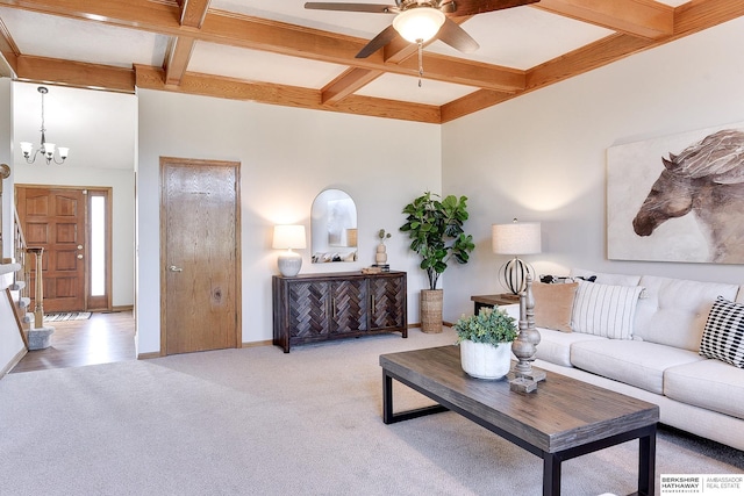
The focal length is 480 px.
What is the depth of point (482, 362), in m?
2.428
